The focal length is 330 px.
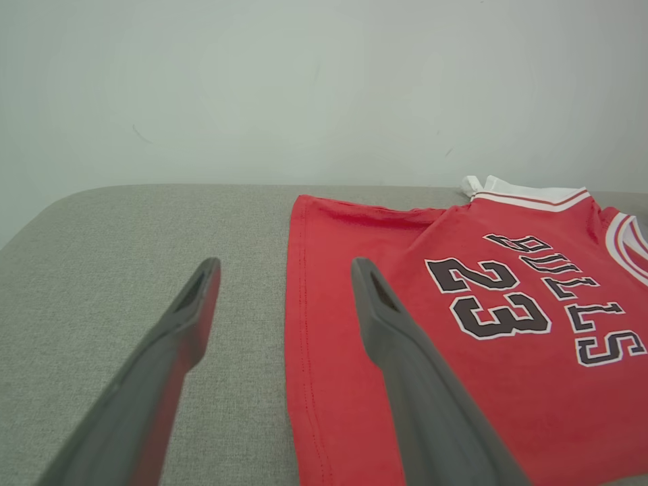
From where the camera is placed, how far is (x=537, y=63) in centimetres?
56.2

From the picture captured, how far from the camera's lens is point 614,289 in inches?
12.54

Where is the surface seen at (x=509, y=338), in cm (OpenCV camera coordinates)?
(13.7, 7.1, 26.5)

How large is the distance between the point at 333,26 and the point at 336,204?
310 mm

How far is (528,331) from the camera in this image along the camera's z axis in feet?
0.891

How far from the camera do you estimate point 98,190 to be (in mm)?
422

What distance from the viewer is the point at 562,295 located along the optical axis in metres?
0.301

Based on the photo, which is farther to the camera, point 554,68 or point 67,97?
point 554,68

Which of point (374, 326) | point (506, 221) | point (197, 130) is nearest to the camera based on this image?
point (374, 326)

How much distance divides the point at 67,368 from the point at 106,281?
0.085 metres

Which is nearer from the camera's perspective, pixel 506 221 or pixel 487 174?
pixel 506 221

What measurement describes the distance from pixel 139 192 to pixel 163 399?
42.2 centimetres

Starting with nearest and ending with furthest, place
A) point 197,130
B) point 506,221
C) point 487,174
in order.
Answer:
point 506,221, point 197,130, point 487,174

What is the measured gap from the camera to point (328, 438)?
19.3 centimetres

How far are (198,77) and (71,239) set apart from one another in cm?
32.5

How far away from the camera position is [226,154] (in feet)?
1.871

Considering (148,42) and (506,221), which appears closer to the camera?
(506,221)

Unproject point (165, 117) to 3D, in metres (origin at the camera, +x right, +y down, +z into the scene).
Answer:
(-0.268, -0.213, 0.519)

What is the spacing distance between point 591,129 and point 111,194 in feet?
2.708

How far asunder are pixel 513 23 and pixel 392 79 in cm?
19.7

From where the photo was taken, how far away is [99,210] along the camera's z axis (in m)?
0.368

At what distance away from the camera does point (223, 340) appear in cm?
23.7

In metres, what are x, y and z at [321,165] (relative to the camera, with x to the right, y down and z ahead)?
(-0.007, -0.144, 0.608)
